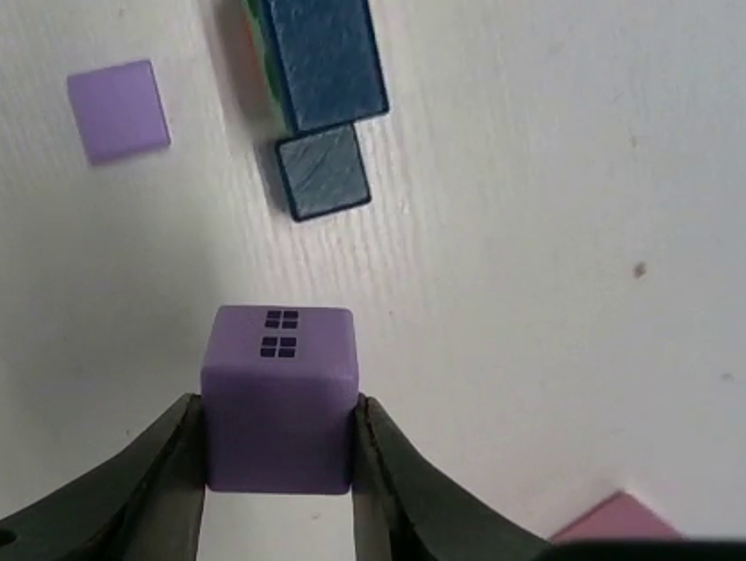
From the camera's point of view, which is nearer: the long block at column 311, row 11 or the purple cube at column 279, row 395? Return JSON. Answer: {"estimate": "purple cube"}
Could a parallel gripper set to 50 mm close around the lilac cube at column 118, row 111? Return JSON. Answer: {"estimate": true}
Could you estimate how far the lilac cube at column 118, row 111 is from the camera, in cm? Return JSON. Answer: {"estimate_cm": 24.6}
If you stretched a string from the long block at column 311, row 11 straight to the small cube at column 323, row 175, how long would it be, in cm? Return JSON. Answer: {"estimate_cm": 6.5}
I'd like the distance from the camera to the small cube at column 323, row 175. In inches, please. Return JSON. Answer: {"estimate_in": 9.8}
